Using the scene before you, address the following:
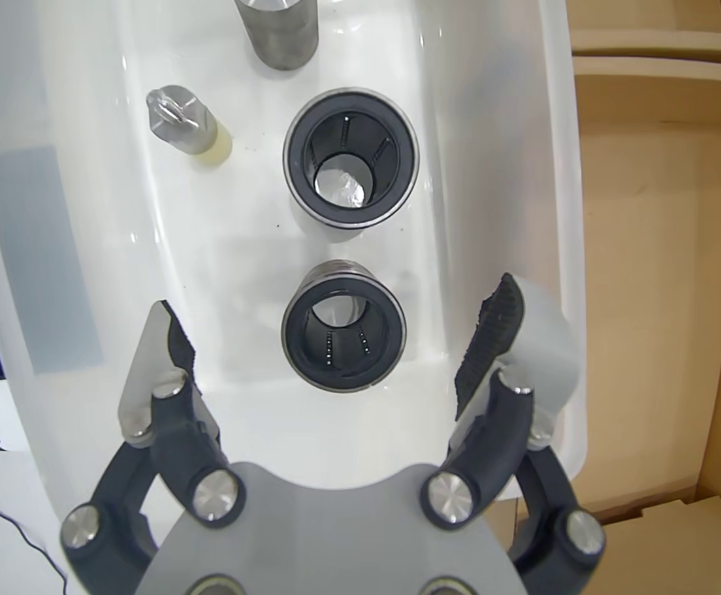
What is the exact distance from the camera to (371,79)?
171mm

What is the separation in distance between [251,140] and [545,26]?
0.490 ft

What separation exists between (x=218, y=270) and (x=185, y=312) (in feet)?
0.114

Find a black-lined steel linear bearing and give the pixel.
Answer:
(343,334)

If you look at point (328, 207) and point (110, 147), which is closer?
point (328, 207)

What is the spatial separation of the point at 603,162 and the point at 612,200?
0.081 ft

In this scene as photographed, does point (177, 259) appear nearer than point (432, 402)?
Yes

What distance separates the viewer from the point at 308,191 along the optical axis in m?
0.118

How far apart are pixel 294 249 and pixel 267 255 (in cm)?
1.7

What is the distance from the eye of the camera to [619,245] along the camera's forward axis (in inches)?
7.88

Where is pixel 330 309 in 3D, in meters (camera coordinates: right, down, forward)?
(-0.019, 0.007, 0.196)

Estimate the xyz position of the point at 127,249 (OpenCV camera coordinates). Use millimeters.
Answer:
(-141, -28, 180)

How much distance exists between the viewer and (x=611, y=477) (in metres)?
0.239

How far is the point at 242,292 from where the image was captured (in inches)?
7.56

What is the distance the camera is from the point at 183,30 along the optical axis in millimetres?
159

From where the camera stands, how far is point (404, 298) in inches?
7.84

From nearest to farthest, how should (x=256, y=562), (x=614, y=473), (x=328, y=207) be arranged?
(x=256, y=562) < (x=328, y=207) < (x=614, y=473)

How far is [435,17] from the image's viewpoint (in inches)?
6.07
